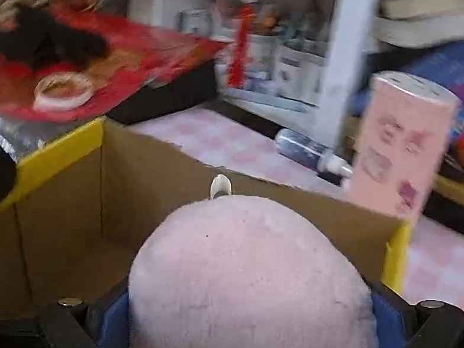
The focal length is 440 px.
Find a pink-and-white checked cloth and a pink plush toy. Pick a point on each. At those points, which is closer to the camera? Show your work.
Pink-and-white checked cloth: pixel (450, 268), depth ~ 43.9 cm
Pink plush toy: pixel (247, 308), depth ~ 10.8 cm
Depths: 10.8 < 43.9
Closer to the camera: pink plush toy
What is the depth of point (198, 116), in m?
0.67
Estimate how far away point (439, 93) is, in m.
0.41
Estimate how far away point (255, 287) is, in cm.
11.0
